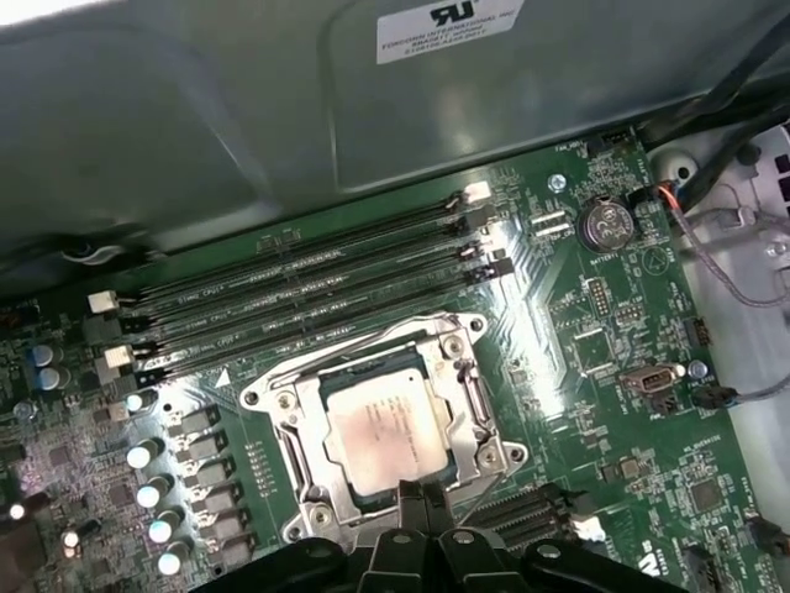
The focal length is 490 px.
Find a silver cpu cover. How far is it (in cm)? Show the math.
Position in the image: (383, 408)
Endpoints: (286, 463), (486, 396)
Apparent size = sqrt((486 - 286)^2 + (463 - 396)^2) = 211 px
Physical size ≈ 8.3 cm
Distance = focal length * physical size / apparent size = 490 * 8.3 / 211 = 19.3 cm
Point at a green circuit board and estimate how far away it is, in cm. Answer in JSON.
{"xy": [580, 318], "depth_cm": 20.6}
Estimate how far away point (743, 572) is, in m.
0.208
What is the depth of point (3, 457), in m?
0.183
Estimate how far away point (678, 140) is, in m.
0.234
